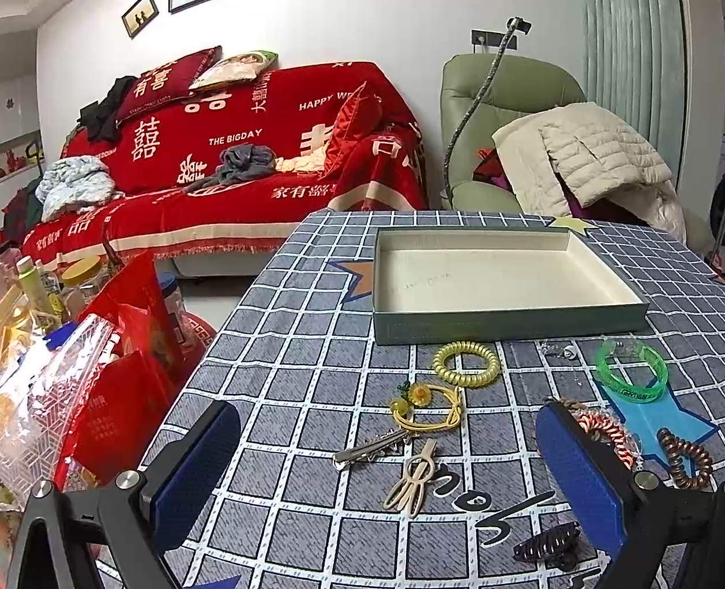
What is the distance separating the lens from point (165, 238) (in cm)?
126.9

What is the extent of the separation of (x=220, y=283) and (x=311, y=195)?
2.237 feet

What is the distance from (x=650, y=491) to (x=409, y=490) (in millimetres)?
163

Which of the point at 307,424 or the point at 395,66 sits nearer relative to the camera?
the point at 307,424

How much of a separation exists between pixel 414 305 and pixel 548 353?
143 millimetres

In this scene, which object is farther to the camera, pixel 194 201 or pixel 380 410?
pixel 194 201

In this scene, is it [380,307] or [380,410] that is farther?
[380,307]

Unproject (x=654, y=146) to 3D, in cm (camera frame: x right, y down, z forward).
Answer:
(118.6, -62.5, 100.3)

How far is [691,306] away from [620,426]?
0.289 meters

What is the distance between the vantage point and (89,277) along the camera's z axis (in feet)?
1.893

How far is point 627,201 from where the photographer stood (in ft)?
2.384

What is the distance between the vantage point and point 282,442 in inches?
9.08

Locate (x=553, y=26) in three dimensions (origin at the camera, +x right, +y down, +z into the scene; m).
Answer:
(1.031, -1.516, 1.352)

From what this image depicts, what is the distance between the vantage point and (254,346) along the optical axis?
325 mm

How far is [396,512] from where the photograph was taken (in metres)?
0.180

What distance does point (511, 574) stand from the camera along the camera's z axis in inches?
5.27

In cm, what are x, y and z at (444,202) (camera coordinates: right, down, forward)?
(25.4, -28.8, 106.2)

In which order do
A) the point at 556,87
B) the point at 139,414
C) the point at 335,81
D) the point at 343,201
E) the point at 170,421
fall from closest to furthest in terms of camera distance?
the point at 170,421 → the point at 139,414 → the point at 343,201 → the point at 556,87 → the point at 335,81

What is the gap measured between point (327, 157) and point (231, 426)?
1302 millimetres

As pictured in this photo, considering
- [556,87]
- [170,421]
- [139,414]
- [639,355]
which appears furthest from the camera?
[556,87]

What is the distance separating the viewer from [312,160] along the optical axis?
4.902ft

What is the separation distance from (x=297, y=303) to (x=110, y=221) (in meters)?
1.463

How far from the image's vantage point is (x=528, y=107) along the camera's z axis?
124.2 centimetres
